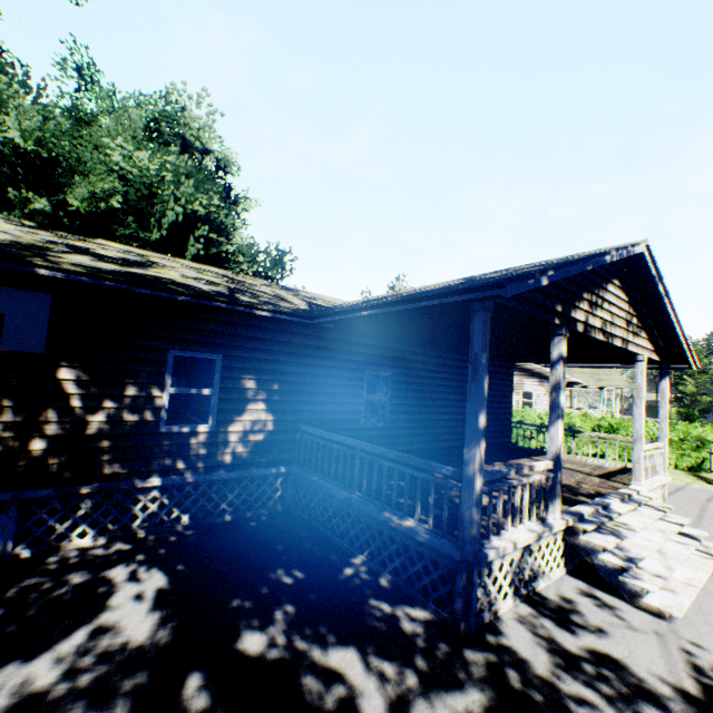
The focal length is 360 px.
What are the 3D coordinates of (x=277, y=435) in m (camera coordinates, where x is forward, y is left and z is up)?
(8.41, 1.85, -1.85)

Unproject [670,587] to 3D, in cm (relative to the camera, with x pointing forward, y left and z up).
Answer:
(597, -525, -387)

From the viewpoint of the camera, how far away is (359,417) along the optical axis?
32.6 ft

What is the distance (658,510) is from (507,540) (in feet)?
18.7

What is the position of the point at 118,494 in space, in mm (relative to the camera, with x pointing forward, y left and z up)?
(6551, 4371, -2528)

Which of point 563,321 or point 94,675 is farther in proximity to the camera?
point 563,321

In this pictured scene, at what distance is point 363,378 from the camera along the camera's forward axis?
10.0 m

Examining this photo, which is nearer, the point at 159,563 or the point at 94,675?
the point at 94,675

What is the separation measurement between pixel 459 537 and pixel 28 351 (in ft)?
22.8

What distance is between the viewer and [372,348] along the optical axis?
403 inches

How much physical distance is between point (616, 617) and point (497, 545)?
2.32 meters

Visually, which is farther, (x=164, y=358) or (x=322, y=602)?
(x=164, y=358)

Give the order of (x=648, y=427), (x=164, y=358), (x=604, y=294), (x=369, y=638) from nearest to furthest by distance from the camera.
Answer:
(x=369, y=638) < (x=164, y=358) < (x=604, y=294) < (x=648, y=427)

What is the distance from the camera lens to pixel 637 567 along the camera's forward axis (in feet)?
20.2

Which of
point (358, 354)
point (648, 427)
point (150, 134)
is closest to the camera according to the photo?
point (358, 354)

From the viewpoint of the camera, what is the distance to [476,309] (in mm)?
4980

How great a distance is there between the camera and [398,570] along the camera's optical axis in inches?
244

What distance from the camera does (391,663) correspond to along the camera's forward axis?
4133mm

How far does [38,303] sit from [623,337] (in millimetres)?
11708

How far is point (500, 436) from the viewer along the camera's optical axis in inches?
567

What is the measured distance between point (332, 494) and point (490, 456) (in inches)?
292

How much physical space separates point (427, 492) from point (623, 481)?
6485 millimetres

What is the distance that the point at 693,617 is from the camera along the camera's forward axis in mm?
5488
